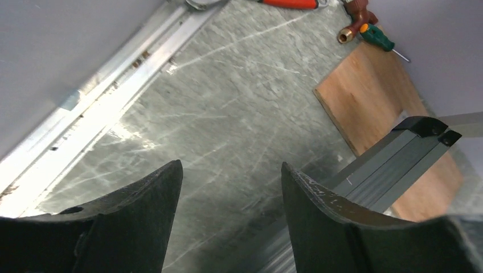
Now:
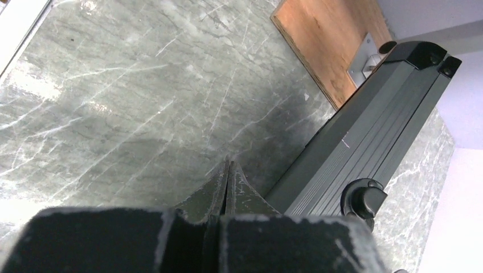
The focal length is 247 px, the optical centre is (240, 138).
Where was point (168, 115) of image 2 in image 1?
[220, 153]
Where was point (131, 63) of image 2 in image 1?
[202, 112]
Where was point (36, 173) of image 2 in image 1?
[123, 179]
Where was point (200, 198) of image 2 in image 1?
on the gripper
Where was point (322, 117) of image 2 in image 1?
hidden
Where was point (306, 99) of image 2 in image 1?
[340, 160]
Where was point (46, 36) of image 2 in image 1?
[154, 88]
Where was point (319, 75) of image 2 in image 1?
[353, 141]
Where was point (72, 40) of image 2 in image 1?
[168, 92]
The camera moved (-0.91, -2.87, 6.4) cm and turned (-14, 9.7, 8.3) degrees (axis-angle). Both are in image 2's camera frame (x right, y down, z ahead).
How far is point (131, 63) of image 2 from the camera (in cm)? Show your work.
Match in image 1: (202, 112)
Lens distortion: small
Corrected for the turn = (202, 112) rotated by (14, -9.7, -8.3) degrees = (146, 55)
Parallax in x = 146 - 131 = 15 px
Pixels from centre = 146 - 240 = -94 px
Depth = (focal length * move right - pixels from centre * move ahead) / parallax = (247 * (-0.91) - (-94) * 6.4) / 15 = (-224.77 - (-601.6)) / 15 = 376.83 / 15 = 25.1 cm
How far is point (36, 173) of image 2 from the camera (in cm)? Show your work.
Match in image 1: (123, 179)
Lens distortion: small
Corrected for the turn = (123, 179) rotated by (14, -9.7, -8.3) degrees = (73, 140)
Parallax in x = 73 - 36 = 37 px
Pixels from centre = 73 - 240 = -167 px
Depth = (focal length * move right - pixels from centre * move ahead) / parallax = (247 * (-0.91) - (-167) * 6.4) / 37 = (-224.77 - (-1068.8)) / 37 = 844.03 / 37 = 22.8 cm
